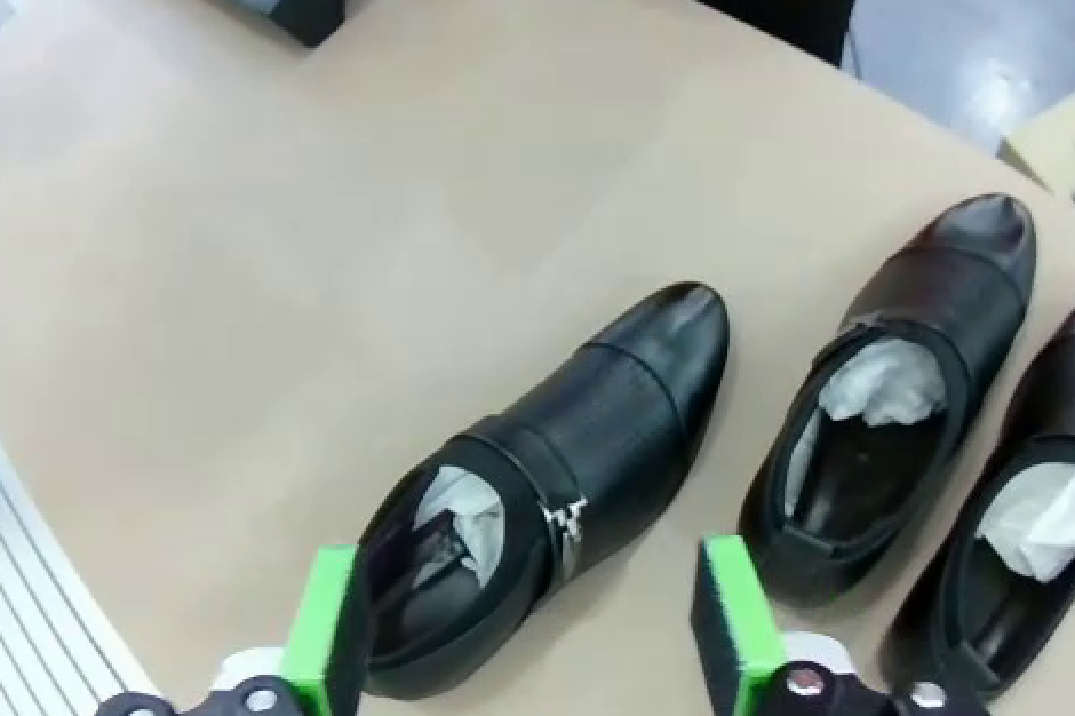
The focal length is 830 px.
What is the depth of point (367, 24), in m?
0.645
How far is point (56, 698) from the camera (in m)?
0.604
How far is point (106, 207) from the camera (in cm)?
63.0
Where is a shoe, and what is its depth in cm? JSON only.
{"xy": [552, 483], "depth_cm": 36.8}
